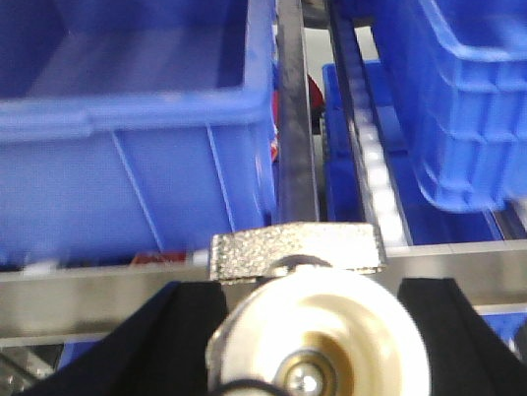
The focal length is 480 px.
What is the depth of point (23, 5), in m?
0.634
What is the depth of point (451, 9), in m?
0.775
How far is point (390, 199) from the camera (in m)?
0.487
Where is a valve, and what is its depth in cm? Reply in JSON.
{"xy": [324, 343], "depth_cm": 10.0}
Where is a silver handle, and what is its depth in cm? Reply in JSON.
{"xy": [296, 251], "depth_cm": 12.6}
